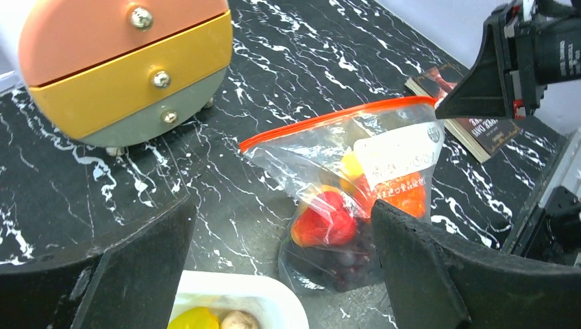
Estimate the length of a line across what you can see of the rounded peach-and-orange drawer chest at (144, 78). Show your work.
True size ≈ 22.6 cm
Edge pixels: (23, 78), (223, 78)
Size in pixels = 223 − 23 = 200 px
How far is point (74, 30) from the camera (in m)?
0.247
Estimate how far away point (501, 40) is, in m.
0.254
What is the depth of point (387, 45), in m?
0.644
